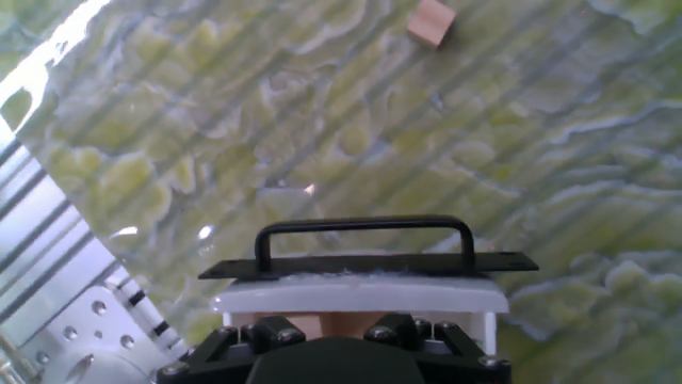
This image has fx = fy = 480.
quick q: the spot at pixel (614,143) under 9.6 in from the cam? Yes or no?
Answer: No
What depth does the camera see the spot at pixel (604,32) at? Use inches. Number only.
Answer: 16.5
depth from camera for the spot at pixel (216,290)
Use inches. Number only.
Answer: 19.2
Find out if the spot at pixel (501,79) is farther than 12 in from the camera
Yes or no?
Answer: Yes
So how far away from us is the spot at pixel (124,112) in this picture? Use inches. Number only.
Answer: 18.8
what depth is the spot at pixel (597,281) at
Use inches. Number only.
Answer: 17.3
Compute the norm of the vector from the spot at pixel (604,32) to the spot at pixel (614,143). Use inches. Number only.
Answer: 3.8
